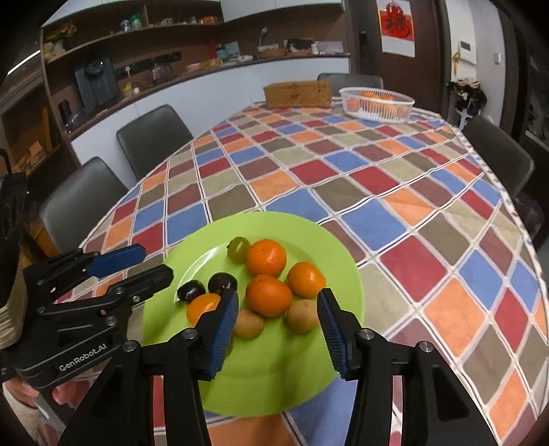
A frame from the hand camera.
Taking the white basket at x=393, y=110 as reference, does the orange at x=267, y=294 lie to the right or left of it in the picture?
Left.
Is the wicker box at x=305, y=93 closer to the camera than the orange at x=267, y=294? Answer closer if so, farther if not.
Farther.
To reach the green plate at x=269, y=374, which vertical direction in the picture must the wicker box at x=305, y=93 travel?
Down.
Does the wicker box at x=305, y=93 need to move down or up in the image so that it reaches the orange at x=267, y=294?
Down.
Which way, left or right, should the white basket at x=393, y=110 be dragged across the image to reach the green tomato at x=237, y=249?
Left.
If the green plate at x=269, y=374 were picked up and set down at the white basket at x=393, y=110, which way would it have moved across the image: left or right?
Right.
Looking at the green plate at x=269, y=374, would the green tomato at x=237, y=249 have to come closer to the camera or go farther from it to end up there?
Closer.
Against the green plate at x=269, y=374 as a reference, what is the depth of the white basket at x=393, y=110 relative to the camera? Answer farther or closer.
Farther.
